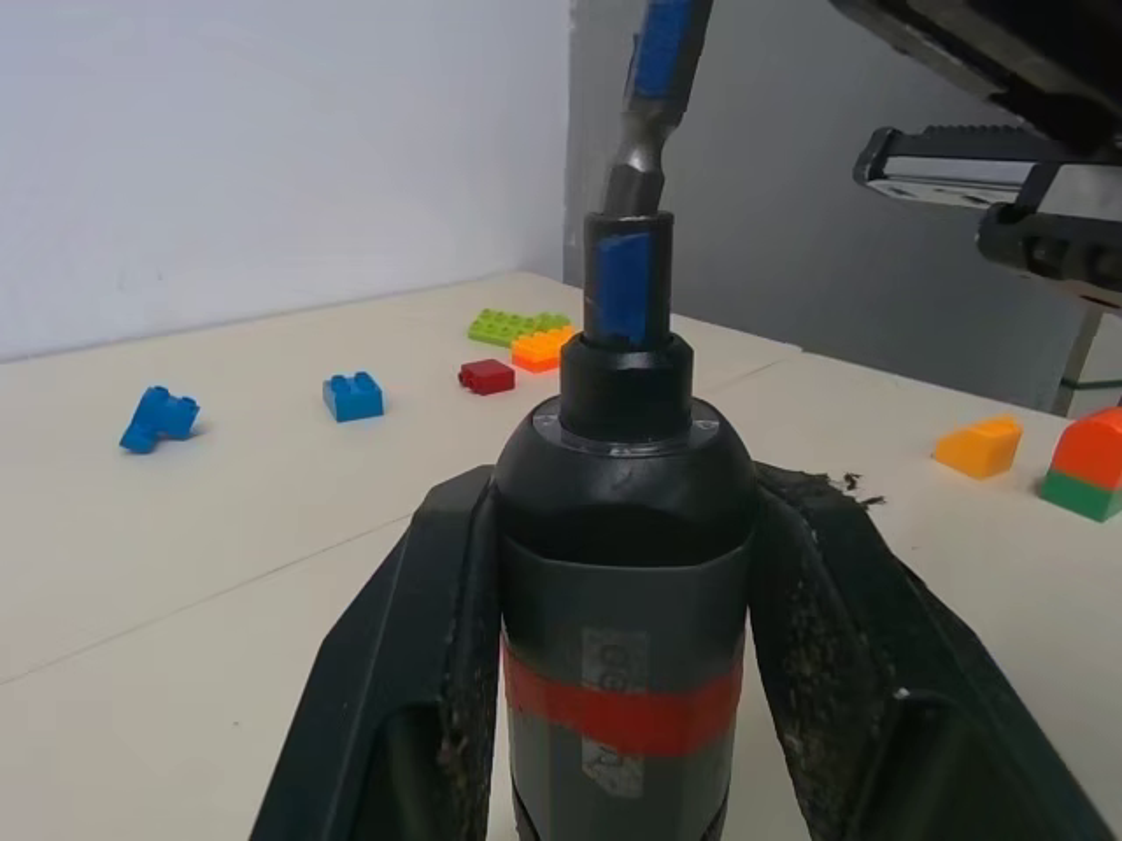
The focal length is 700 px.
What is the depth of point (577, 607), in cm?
8.0
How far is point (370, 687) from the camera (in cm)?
6.1
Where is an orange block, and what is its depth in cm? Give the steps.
Location: (979, 451)
Edges: (971, 425), (990, 476)
Apparent size = √((990 − 971)² + (476 − 425)²) = 54 px
Real size ≈ 3.3 cm
Distance from the camera = focal length × real size / apparent size = 700 × 3.3 / 54 = 42.8 cm
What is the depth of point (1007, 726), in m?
0.060
